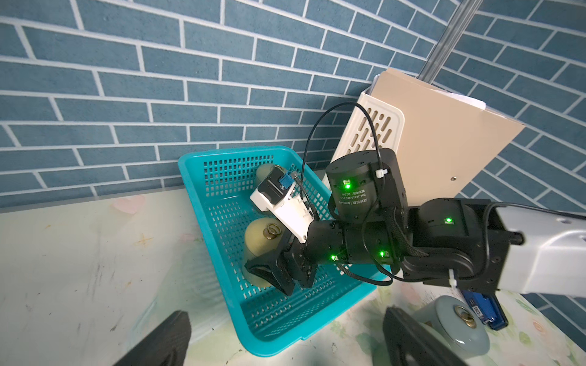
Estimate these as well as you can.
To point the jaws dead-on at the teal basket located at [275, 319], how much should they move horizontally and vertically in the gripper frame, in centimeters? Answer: left: 1.8; down: 22.8
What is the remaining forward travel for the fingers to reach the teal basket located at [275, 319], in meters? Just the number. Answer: 0.148
